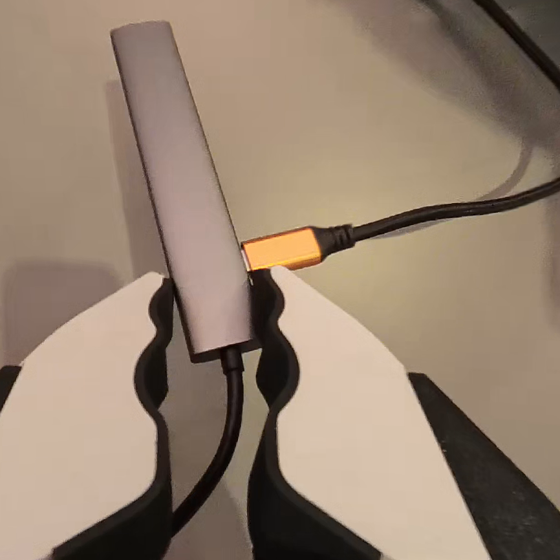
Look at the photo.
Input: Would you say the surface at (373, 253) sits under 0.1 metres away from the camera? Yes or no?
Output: No.
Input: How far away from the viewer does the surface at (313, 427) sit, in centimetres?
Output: 8.2 centimetres.
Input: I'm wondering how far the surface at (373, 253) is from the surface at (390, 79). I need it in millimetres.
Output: 75 millimetres.
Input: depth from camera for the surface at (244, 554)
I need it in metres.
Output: 0.229 metres.
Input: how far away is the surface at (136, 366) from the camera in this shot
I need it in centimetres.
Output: 9.0 centimetres.
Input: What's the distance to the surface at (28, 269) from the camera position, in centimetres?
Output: 21.7 centimetres.
